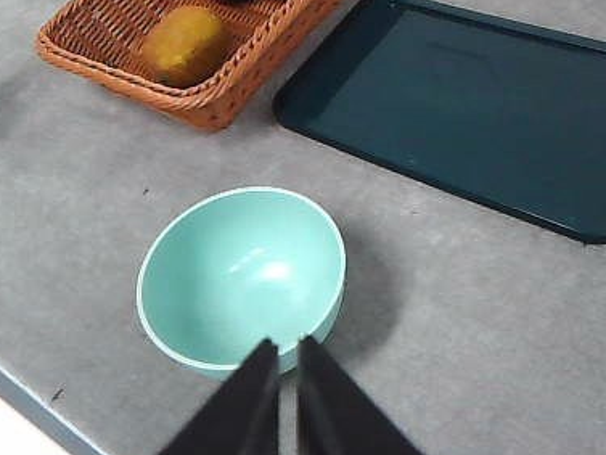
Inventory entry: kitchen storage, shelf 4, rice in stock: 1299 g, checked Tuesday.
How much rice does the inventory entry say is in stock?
The entry says there are 1299 g of rice in stock.

Let me know the depth of the small brownish-orange oval fruit at pixel (x=187, y=45). In mm, please. Roughly is fine.
Approximately 539 millimetres

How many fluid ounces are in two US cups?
Two US cups hold 16 US fluid ounces.

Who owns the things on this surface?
The photo doesn't show who owns them, so I can't tell.

camera to the flat dark teal rectangular tray at pixel (x=497, y=111) distance pls
In mm, please. Roughly is fine.
Approximately 503 millimetres

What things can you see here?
I can see a mint-teal bowl, a dark teal tray, an orange-brown woven basket with a yellowish-brown oval item and something dark in it, and dark gripper fingers, all over a grey surface.

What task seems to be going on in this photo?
A gripper seems to be reaching toward the near edge of a mint-teal bowl, perhaps to pick it up.

